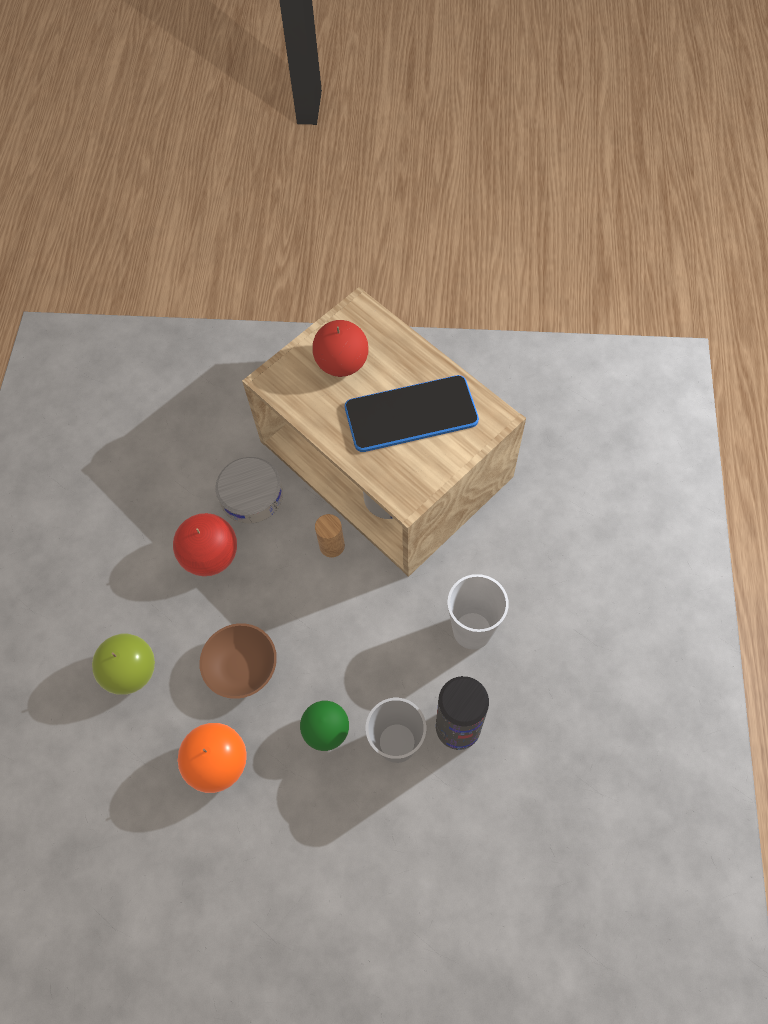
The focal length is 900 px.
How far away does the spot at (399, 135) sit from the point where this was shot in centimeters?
256
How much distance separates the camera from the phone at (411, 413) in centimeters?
106
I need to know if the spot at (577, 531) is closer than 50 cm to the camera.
no
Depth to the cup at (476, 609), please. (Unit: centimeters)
110
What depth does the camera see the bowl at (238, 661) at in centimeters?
110
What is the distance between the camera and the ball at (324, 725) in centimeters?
101
